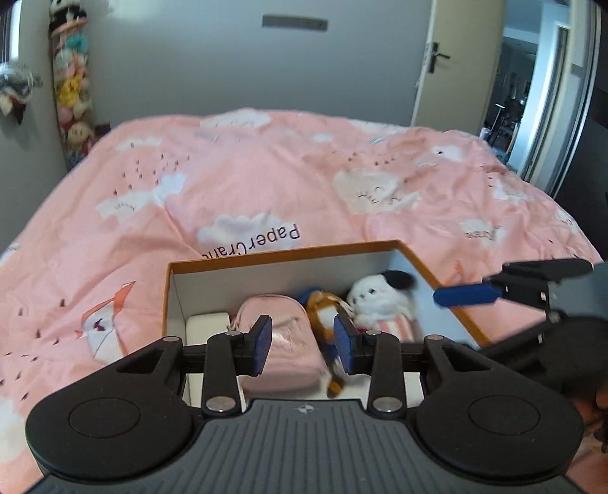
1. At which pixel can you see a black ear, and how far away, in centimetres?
(399, 279), 34cm
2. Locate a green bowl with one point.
No green bowl in this image.
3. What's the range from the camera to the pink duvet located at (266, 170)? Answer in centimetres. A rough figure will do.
About 51cm.
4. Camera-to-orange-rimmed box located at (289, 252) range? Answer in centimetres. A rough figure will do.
About 32cm.
